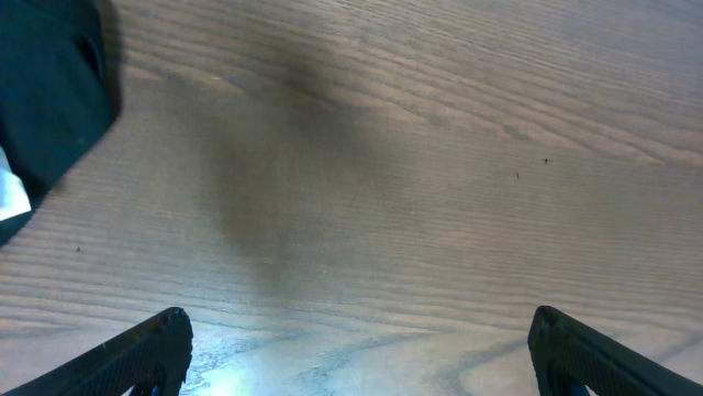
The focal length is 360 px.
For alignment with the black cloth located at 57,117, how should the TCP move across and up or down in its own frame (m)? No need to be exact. 0.19 meters to the left, then 0.02 meters up
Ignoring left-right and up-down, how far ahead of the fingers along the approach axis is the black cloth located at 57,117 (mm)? 152 millimeters
